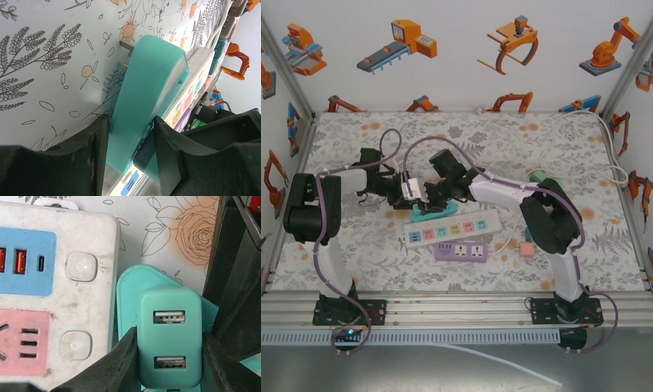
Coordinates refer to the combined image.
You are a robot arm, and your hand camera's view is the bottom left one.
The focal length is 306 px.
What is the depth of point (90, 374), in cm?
8.9
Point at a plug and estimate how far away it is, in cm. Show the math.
Position in the image: (169, 334)
Opposite edges: (169, 287), (169, 388)
Apparent size = 388 − 287 = 101 px
Physical size ≈ 4.0 cm
Depth = focal length × physical size ÷ apparent size = 306 × 4.0 ÷ 101 = 12.1 cm
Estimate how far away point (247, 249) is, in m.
0.114
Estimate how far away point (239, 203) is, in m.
0.137
